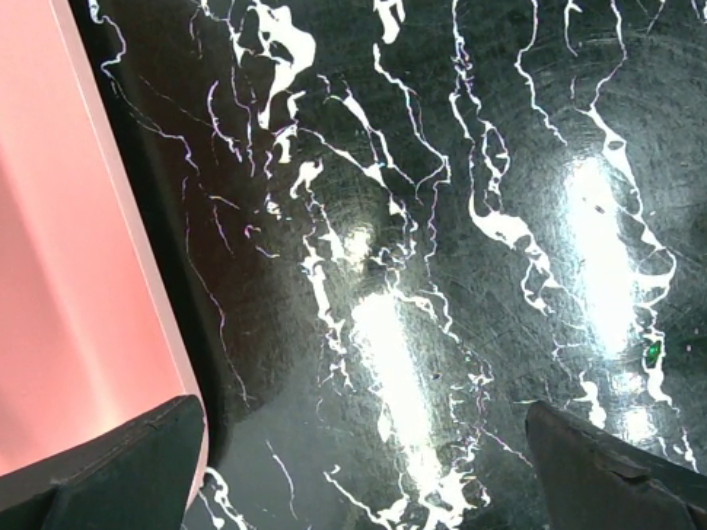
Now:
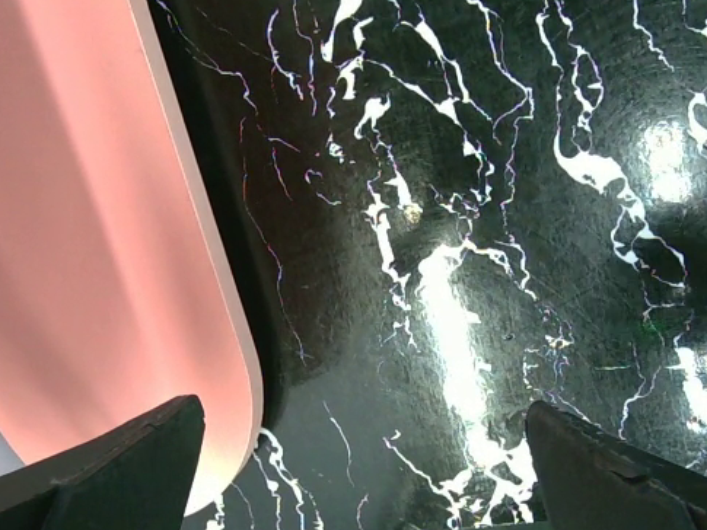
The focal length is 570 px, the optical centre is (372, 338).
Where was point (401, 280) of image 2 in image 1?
[336, 325]
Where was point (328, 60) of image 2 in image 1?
[265, 127]
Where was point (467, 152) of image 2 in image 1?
[392, 211]
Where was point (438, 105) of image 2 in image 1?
[365, 169]
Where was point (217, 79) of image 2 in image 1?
[161, 142]
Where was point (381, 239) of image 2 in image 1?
[317, 289]
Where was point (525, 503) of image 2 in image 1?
[457, 527]
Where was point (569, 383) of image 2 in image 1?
[491, 416]
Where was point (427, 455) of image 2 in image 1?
[365, 486]
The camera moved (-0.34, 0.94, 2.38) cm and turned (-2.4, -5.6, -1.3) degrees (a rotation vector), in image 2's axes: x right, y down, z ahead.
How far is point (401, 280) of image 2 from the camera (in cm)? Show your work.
Match in image 1: (336, 325)
Lens distortion: small
Without the rotation = (336, 325) rotated by (2.4, 5.6, 1.3) degrees = (392, 301)
Shift in y = 301 - 280 = 21 px
Pixels from centre = 301 - 338 = -37 px
Depth = (focal length * move down - pixels from centre * move ahead) / shift = (570 * 0.94 - (-37) * 2.38) / 21 = (535.8 - (-88.06)) / 21 = 623.86 / 21 = 29.7 cm
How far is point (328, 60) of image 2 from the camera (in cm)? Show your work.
Match in image 1: (265, 127)
Lens distortion: small
Without the rotation = (265, 127) rotated by (2.4, 5.6, 1.3) degrees = (326, 101)
Shift in y = 101 - 60 = 41 px
Pixels from centre = 101 - 338 = -237 px
Depth = (focal length * move down - pixels from centre * move ahead) / shift = (570 * 0.94 - (-237) * 2.38) / 41 = (535.8 - (-564.06)) / 41 = 1099.86 / 41 = 26.8 cm
